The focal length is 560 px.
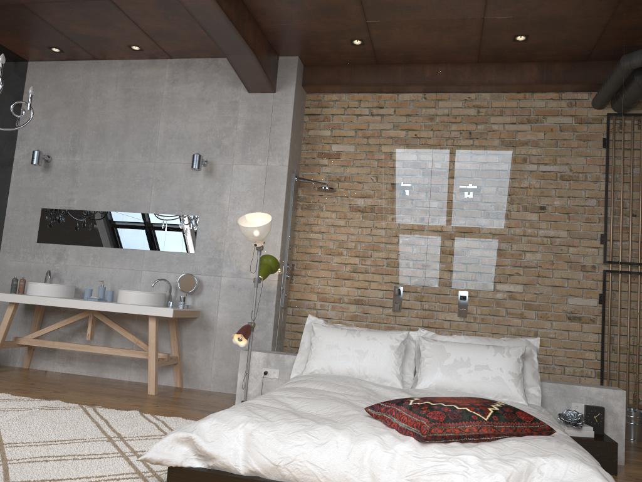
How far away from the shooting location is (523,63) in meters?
4.47

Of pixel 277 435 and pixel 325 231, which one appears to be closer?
pixel 277 435

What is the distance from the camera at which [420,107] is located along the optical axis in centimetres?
461

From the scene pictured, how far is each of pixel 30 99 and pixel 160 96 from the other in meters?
1.93

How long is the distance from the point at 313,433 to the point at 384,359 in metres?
1.57

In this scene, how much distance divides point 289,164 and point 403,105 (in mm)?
1076

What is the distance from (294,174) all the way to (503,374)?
7.63 ft

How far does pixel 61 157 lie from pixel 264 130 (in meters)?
2.31

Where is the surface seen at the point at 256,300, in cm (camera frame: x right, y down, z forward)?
(-51, 47, 433)

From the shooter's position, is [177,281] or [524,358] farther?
[177,281]

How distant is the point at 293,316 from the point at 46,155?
3.43 metres

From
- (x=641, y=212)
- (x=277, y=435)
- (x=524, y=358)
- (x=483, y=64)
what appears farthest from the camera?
(x=641, y=212)

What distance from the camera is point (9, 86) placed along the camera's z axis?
606 cm

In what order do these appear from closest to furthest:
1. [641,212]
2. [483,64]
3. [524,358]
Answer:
[524,358], [483,64], [641,212]

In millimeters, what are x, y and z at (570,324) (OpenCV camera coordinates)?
(1864, 624, 4148)

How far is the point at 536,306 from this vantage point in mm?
4215

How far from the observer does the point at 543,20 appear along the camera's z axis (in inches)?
177

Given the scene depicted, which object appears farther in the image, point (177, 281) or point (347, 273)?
point (177, 281)

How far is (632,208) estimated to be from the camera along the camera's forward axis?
5059 millimetres

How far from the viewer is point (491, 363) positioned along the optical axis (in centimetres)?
369

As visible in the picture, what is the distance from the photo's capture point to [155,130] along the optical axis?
19.2 feet

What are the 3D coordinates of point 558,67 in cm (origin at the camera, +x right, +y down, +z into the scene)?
(188, -137, 441)

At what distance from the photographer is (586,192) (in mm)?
4242
